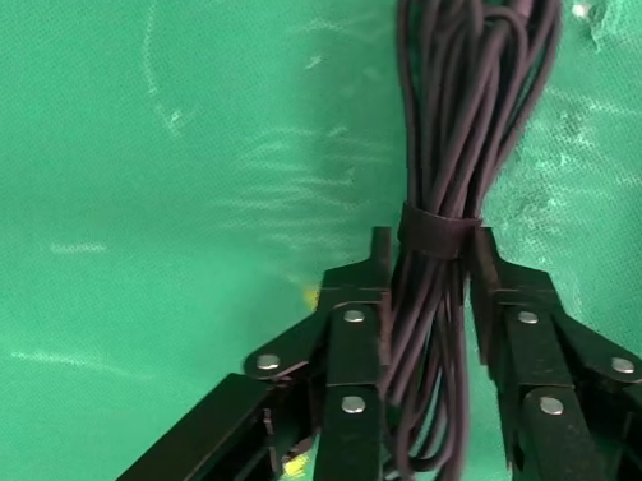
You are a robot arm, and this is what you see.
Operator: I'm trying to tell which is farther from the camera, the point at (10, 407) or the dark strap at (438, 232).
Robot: The point at (10, 407) is farther.
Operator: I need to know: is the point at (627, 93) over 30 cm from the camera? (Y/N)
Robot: N
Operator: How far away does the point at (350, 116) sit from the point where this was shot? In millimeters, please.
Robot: 171 mm or so.
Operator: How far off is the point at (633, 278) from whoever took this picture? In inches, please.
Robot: Close to 6.5 in.
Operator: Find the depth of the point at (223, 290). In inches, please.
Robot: It's 7.5 in away.
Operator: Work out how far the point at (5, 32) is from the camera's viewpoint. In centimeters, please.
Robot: Somewhere near 18.6 cm.
